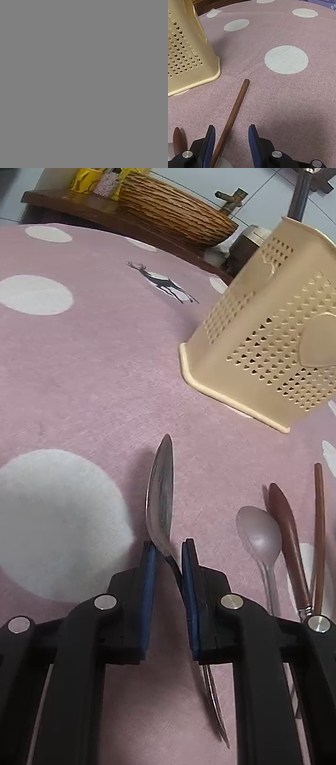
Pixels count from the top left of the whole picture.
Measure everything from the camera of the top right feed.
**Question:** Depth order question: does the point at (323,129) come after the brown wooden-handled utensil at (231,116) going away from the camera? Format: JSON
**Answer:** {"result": false}

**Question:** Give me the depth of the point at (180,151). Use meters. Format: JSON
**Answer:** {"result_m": 0.13}

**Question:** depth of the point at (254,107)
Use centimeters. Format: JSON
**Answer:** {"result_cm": 17}

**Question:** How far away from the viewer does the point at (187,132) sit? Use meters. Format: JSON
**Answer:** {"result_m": 0.16}

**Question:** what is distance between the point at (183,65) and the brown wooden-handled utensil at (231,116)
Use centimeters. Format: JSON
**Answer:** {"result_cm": 10}

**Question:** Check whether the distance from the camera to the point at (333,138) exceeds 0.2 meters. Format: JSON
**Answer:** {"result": false}

